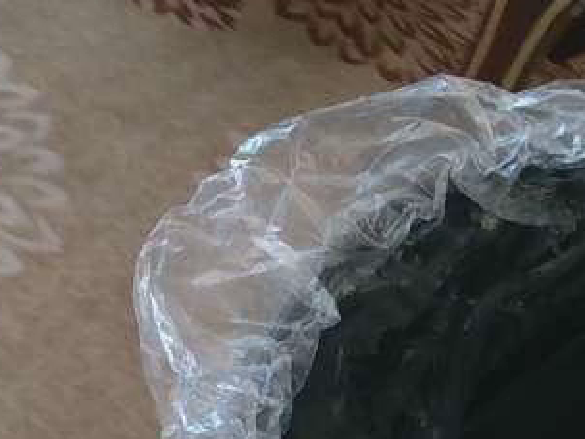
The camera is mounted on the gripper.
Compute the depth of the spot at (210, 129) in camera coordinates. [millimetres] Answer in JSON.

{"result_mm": 881}

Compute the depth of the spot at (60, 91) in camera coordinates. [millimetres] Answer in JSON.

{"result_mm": 796}

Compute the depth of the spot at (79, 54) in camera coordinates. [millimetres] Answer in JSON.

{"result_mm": 854}

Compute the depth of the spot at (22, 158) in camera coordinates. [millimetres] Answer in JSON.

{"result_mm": 705}

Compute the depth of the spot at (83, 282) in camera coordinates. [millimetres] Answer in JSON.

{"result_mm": 645}

